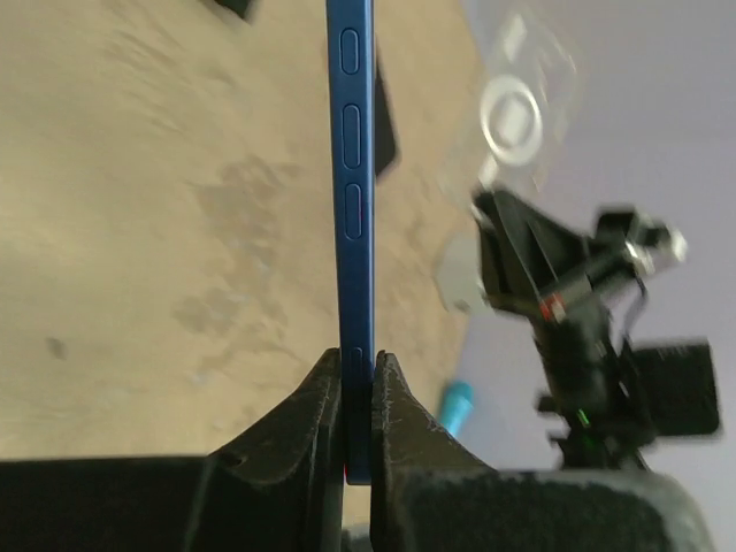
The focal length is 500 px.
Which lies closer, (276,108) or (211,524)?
(211,524)

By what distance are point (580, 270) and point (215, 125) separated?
28.1cm

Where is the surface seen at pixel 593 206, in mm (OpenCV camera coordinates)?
(407, -125, 872)

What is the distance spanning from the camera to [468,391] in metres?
0.821

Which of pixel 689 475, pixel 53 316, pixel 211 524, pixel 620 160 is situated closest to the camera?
pixel 211 524

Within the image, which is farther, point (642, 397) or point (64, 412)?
point (642, 397)

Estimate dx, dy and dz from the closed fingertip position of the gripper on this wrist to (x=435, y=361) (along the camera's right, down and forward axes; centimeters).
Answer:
(10.9, 10.9, 62.6)

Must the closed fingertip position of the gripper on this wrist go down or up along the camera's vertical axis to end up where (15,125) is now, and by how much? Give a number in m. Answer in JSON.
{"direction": "up", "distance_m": 0.101}

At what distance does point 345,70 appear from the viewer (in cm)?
9.7

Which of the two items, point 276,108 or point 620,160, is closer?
point 276,108

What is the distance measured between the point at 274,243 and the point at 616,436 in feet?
1.047

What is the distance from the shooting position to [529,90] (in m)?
0.350

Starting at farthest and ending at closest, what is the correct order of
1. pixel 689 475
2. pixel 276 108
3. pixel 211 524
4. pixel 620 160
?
pixel 620 160
pixel 689 475
pixel 276 108
pixel 211 524

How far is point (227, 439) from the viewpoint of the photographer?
0.410 metres

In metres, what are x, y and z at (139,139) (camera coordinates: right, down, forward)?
(-0.141, -0.084, 0.311)

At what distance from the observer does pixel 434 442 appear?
0.081 m

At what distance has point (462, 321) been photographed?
86.1cm

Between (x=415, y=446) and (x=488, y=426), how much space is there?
0.802 meters

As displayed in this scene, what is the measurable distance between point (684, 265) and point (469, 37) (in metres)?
0.496

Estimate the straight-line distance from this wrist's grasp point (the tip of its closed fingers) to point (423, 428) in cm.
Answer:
6.2

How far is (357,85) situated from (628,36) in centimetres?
75.2

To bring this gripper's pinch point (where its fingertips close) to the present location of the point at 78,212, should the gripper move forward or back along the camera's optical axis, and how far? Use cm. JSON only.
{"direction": "forward", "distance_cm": 13.8}

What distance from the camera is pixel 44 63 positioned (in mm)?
261

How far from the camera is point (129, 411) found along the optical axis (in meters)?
0.331

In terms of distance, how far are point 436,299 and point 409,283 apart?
101mm

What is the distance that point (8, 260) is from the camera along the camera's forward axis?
0.260m

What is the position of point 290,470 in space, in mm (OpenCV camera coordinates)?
(-10, 25, 64)
